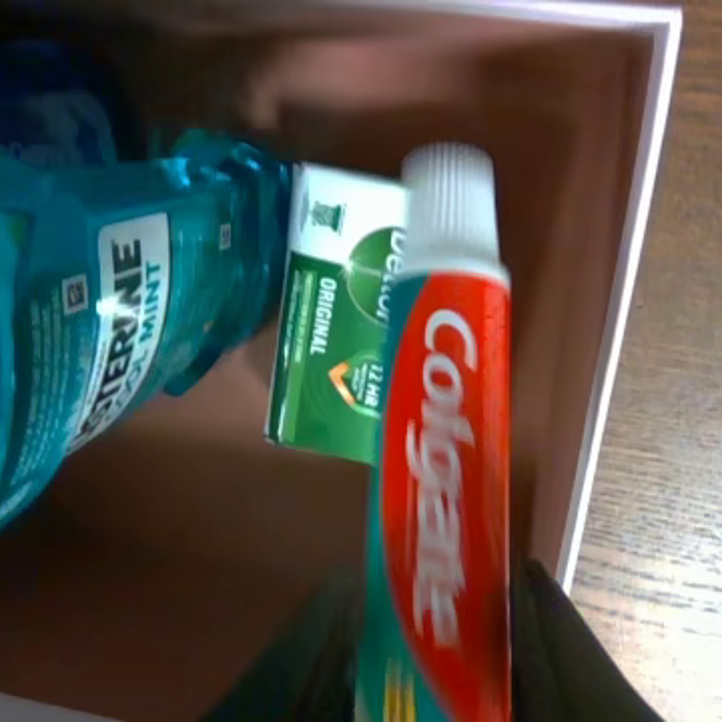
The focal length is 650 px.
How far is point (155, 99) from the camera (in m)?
0.20
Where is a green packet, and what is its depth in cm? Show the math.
Pixel: (349, 203)
Endpoints: (321, 451), (351, 172)
Size in the image = √((351 − 321)² + (451 − 172)²) = 281 px
Physical size ≈ 8.5 cm
Distance from the camera = focal length × physical size / size in the image = 650 × 8.5 / 281 = 19.7 cm
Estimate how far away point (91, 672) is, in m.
0.20
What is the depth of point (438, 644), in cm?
6.9
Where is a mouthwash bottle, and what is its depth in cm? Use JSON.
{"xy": [15, 293], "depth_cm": 9.7}
